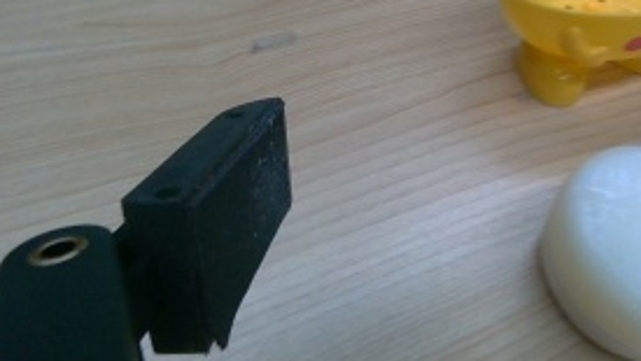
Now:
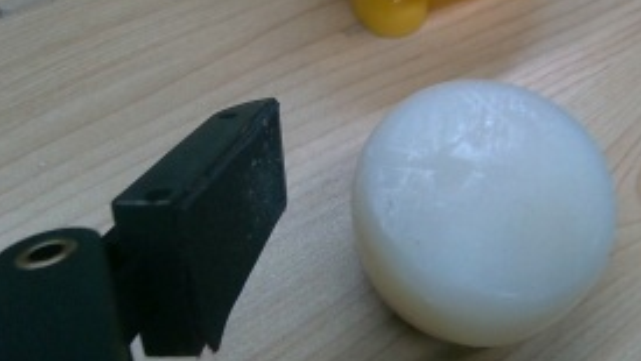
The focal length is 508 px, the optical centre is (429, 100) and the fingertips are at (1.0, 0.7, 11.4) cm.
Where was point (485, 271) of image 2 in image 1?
out of view
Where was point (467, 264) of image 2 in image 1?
out of view
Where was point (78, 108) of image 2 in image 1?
[316, 127]
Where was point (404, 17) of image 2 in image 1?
[569, 92]
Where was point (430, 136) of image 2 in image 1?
[621, 183]
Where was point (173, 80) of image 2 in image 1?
[385, 116]
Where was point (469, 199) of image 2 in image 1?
out of view
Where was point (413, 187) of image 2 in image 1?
[613, 220]
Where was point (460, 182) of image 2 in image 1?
out of view
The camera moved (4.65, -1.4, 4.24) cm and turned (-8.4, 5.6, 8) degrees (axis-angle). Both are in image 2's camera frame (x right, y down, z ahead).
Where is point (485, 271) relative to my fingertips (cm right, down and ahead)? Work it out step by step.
Same point in image 1: out of view, so can't triangulate
Estimated depth: about 10.8 cm
Right of the camera = (x - centre x) * depth / focal length = (485 - 429) * 10.8 / 508 = 1.2 cm
Down from the camera = (y - centre y) * depth / focal length = (271 - 100) * 10.8 / 508 = 3.6 cm
From the fingertips = (right, down, depth) - fingertips = (1.2, 3.6, 10.8) - (1.0, 0.7, 11.4) = (0.2, 2.9, -0.6) cm
Is that point where the fingertips would close? no
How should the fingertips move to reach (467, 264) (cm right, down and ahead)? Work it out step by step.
Same point in image 1: out of view, so can't triangulate
Estimated depth: about 10.8 cm
Right of the camera = (x - centre x) * depth / focal length = (467 - 429) * 10.8 / 508 = 0.8 cm
Down from the camera = (y - centre y) * depth / focal length = (264 - 100) * 10.8 / 508 = 3.5 cm
From the fingertips = (right, down, depth) - fingertips = (0.8, 3.5, 10.8) - (1.0, 0.7, 11.4) = (-0.2, 2.8, -0.6) cm
Is that point where the fingertips would close? no
